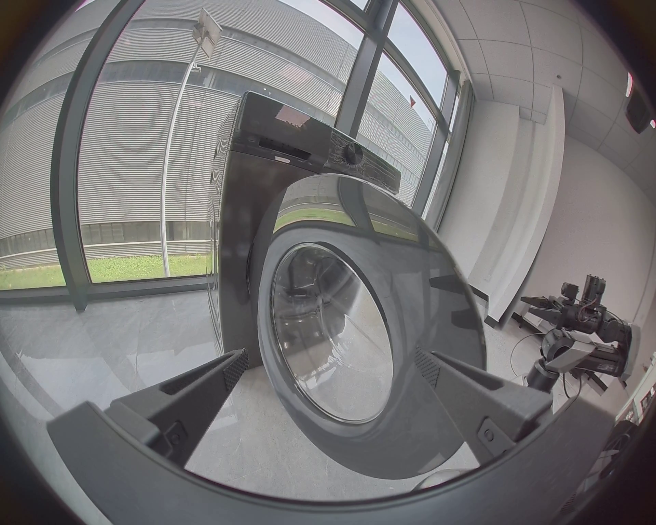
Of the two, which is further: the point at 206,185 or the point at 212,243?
the point at 206,185

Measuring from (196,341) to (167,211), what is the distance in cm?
64.4

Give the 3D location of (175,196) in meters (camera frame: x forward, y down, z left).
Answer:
(0.680, -0.324, 0.744)

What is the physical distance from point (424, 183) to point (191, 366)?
262.7cm

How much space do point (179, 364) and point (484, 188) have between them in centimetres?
320.4

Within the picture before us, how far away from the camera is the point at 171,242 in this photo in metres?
0.754

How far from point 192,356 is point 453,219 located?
292.7 centimetres

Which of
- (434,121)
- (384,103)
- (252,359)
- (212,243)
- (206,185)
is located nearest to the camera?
(212,243)

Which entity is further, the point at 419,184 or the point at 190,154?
the point at 419,184

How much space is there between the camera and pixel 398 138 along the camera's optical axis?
134.4 cm

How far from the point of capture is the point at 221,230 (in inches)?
12.97

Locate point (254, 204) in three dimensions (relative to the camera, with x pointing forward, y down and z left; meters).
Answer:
(0.347, -0.122, 0.152)

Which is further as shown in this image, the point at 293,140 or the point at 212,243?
the point at 212,243

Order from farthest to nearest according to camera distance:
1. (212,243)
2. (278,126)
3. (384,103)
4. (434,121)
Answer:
(434,121) > (384,103) > (212,243) > (278,126)

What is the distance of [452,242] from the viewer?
7.112 ft

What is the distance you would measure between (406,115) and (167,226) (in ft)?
6.632

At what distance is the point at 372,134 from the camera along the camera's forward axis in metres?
1.149

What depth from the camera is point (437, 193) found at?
6.455 feet

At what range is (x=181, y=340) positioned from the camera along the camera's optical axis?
1.918ft

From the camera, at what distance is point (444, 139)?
5.608 ft

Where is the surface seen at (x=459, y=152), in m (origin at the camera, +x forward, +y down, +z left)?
(1.742, -1.425, -1.713)

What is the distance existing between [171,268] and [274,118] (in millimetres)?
981

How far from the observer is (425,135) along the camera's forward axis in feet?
5.186
